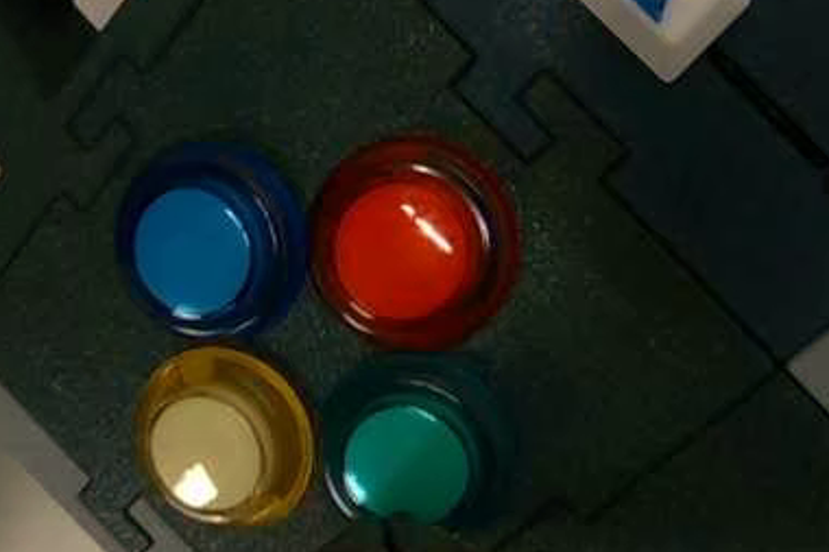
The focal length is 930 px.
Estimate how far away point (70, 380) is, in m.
0.173
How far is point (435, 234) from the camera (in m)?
0.138
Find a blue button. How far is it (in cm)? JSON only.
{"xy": [188, 232], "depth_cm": 15.0}
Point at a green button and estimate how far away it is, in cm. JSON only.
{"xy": [406, 457], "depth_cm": 14.9}
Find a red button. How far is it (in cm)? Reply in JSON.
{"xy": [406, 245], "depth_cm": 13.9}
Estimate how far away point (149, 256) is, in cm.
15.3
